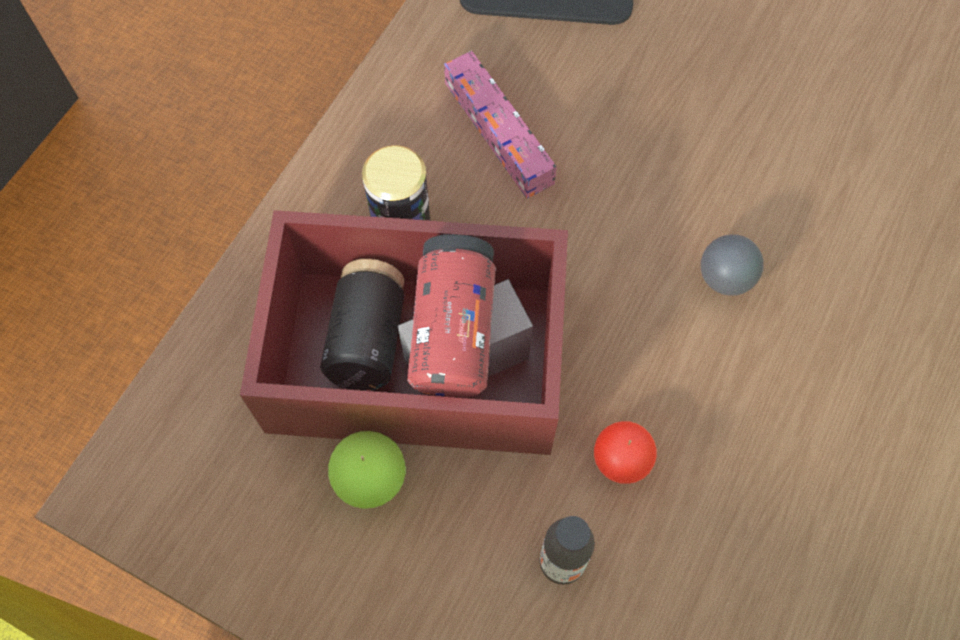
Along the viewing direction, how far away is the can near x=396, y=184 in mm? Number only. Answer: 1056
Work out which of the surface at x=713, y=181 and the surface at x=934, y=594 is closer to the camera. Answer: surface at x=934, y=594
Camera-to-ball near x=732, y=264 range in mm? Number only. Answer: 1084
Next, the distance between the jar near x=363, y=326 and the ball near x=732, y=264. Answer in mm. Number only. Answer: 392
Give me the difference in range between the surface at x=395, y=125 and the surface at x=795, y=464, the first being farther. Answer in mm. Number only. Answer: 169
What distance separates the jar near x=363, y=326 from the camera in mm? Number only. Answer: 1034
